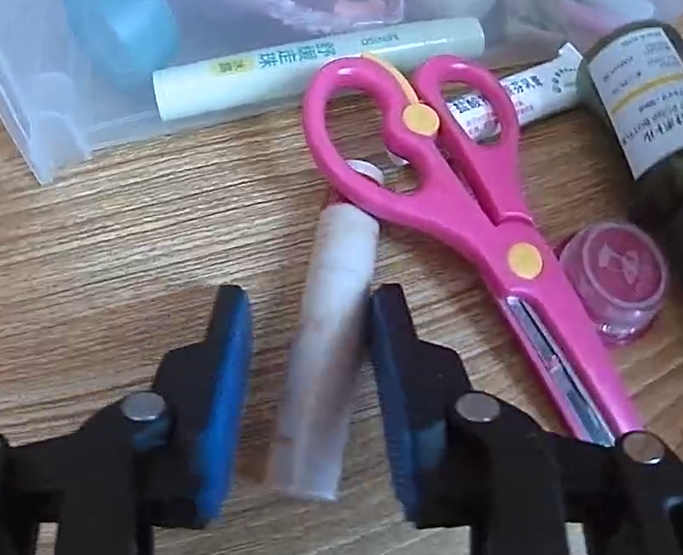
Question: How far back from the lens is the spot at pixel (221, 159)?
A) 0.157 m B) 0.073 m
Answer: A

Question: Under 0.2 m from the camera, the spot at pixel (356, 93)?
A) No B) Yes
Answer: B

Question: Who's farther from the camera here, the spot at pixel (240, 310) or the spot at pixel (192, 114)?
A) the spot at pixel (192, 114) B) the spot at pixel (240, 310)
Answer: A

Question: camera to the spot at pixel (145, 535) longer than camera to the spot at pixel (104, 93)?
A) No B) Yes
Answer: A

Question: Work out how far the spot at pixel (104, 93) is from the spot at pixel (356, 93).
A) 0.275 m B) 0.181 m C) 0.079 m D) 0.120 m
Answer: C

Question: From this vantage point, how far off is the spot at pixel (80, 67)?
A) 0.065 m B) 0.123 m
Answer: B

